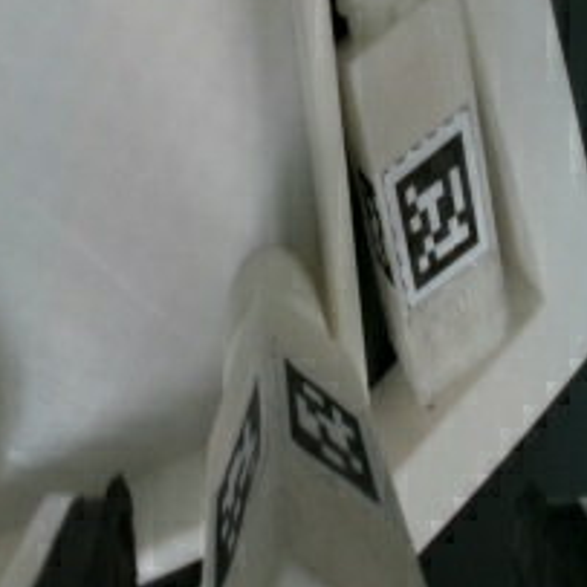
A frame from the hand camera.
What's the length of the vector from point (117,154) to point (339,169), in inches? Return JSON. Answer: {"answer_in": 2.7}
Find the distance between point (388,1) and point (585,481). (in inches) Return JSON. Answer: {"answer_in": 6.0}
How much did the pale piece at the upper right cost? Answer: Can't tell from the photo
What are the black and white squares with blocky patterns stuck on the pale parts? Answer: Printed fiducial marker tags
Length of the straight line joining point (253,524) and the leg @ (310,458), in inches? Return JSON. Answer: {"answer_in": 0.5}
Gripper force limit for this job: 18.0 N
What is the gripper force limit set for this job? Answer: 18.0 N
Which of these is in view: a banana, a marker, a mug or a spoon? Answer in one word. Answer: Marker
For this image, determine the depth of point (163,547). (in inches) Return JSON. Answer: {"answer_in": 5.8}
